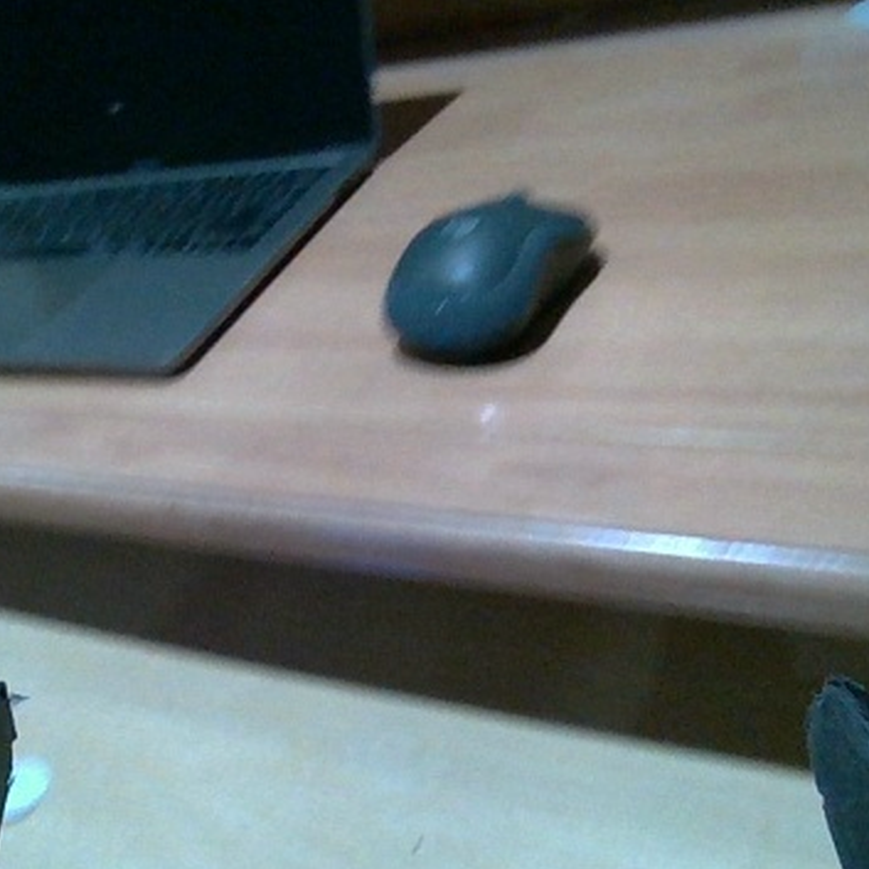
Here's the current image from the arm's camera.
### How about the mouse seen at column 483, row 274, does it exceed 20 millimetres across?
Yes.

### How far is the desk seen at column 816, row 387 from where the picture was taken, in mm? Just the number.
265

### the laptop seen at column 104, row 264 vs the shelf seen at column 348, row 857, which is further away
laptop

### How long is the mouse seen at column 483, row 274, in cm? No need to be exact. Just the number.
7

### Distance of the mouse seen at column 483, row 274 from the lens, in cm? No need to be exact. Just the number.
30

